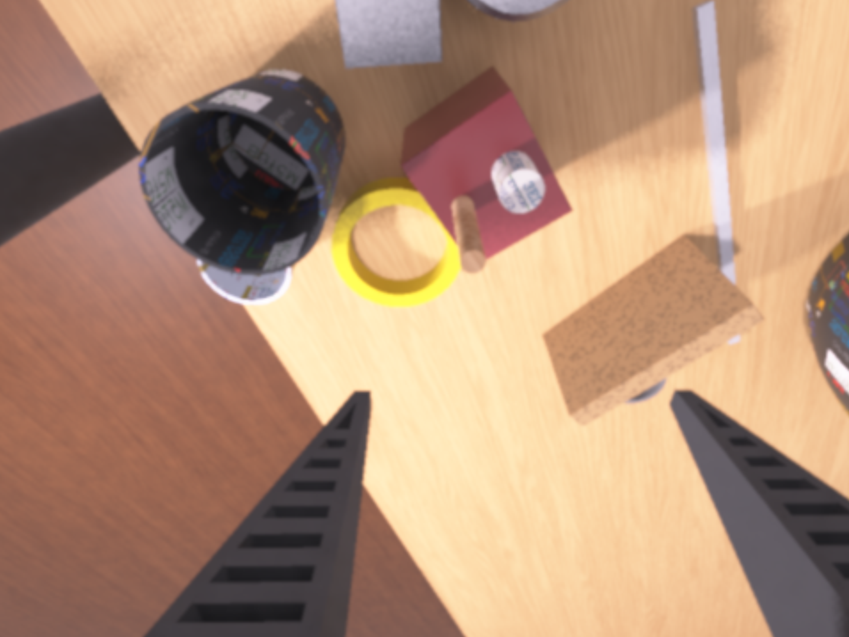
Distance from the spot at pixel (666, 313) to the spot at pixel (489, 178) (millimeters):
175
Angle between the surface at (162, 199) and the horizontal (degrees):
89
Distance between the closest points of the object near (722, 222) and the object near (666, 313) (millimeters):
17
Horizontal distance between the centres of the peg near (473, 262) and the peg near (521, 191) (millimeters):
34
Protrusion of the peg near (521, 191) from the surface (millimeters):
30
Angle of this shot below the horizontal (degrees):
54
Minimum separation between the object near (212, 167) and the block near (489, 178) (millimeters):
37
